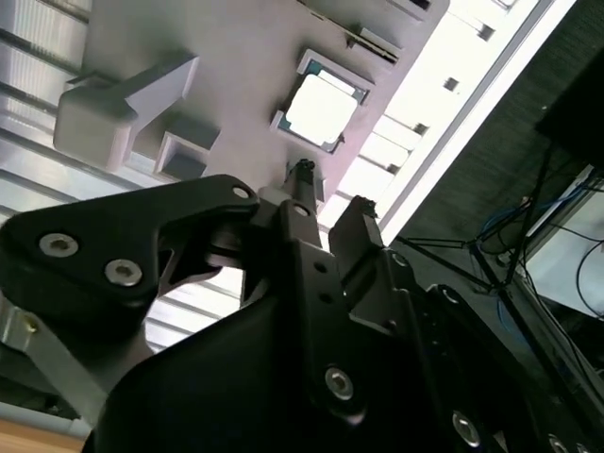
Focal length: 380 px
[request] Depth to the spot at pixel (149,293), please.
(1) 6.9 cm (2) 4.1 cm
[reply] 1
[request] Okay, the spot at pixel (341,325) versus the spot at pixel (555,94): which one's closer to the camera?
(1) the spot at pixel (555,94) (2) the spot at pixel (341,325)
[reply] 2
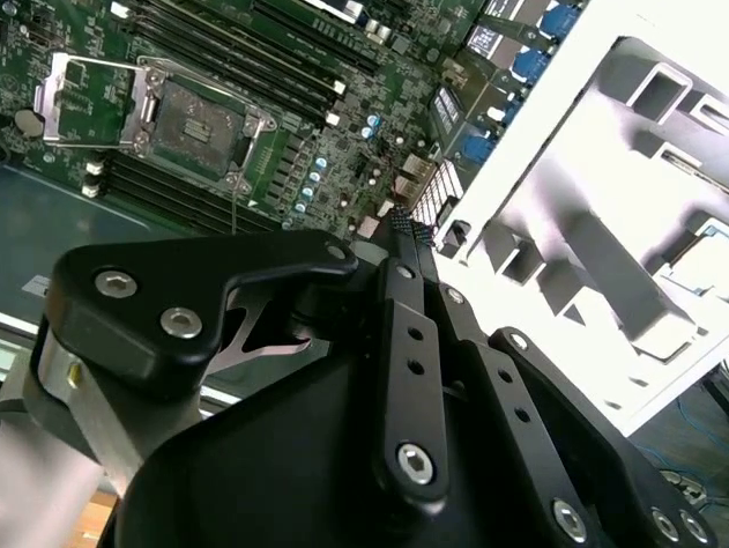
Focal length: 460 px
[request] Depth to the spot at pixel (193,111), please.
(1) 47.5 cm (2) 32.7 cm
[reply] 2
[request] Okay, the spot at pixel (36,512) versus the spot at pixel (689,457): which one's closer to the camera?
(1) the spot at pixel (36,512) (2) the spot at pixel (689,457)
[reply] 1
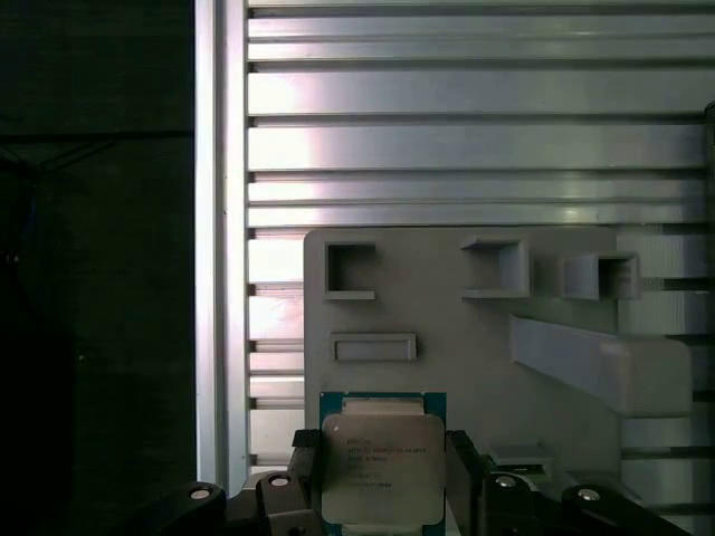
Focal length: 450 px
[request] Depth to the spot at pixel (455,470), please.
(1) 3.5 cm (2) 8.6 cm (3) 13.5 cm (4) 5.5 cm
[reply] 3
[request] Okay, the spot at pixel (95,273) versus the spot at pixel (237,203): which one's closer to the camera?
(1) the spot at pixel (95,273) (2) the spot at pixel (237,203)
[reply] 2
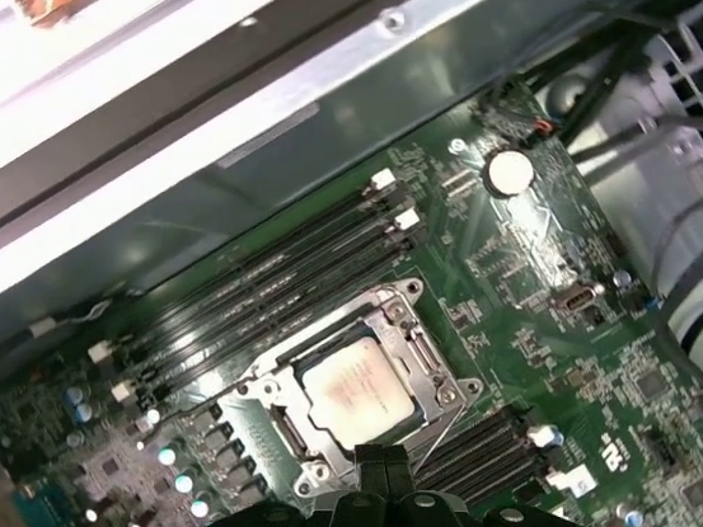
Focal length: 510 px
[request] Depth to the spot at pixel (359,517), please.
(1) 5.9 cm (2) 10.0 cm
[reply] 2
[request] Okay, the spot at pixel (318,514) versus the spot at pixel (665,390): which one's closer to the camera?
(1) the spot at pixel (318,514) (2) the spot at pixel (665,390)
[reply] 1
